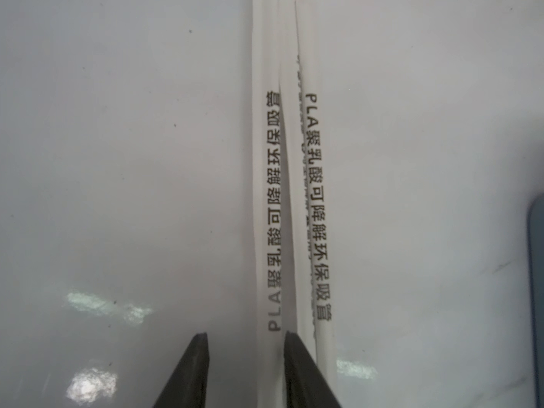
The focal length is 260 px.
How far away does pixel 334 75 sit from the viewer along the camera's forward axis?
0.125m

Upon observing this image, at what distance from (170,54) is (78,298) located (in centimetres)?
9.5

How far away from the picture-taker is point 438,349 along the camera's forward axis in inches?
4.94

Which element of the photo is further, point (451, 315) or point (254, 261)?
point (451, 315)

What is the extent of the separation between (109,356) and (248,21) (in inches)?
5.41

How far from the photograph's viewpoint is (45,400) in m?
0.079

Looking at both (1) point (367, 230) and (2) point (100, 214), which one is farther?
(1) point (367, 230)

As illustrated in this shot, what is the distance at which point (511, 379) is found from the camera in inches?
5.33

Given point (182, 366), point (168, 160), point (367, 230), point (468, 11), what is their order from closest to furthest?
point (182, 366), point (168, 160), point (367, 230), point (468, 11)

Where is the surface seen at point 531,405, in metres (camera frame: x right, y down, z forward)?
(0.126, 0.092, 0.137)

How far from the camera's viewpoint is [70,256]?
0.086 meters

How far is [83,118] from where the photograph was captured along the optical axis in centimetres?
9.1

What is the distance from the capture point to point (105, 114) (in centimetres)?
9.3

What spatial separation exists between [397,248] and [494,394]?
81mm

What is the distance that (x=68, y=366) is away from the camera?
82 millimetres

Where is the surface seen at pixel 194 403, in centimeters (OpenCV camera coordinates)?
(-2.2, 5.3, 7.0)

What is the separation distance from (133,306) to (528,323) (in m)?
0.190

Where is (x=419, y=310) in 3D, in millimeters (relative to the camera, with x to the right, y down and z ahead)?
(67, 46, 125)

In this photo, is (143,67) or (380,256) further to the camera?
(380,256)

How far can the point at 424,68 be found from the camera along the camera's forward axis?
0.141 m

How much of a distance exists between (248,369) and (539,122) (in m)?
0.202

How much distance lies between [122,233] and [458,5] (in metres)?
0.206

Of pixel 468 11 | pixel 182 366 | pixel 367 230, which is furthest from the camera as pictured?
pixel 468 11
